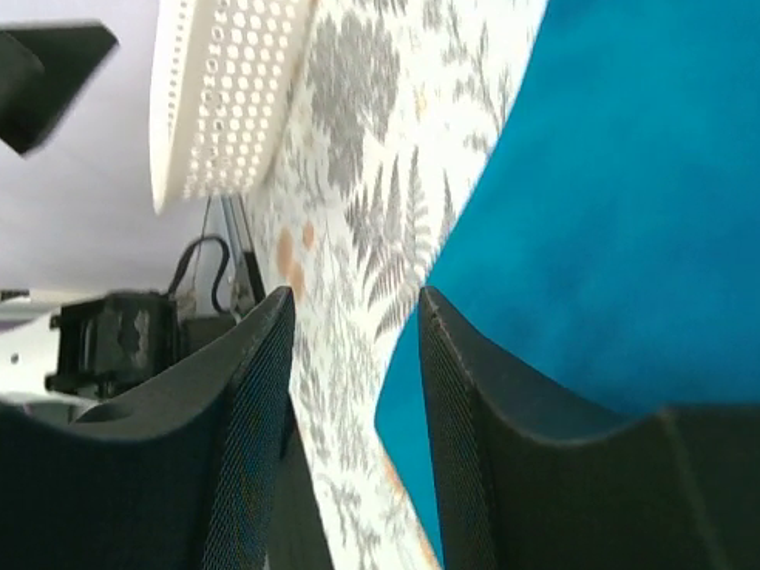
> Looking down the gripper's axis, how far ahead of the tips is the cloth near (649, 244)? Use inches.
0.3
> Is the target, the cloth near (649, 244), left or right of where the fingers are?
right
